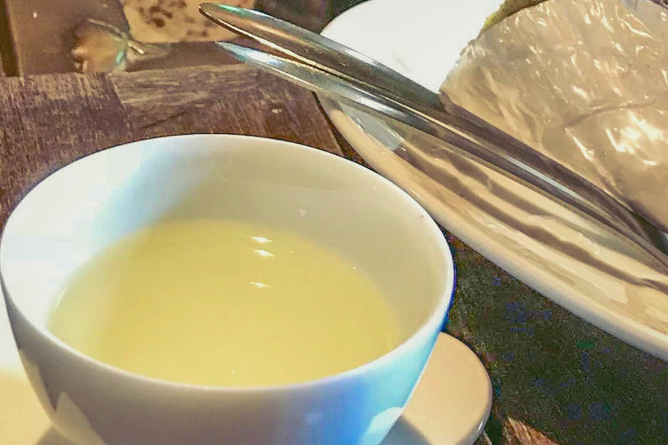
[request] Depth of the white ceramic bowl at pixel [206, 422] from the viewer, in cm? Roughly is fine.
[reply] ~37 cm
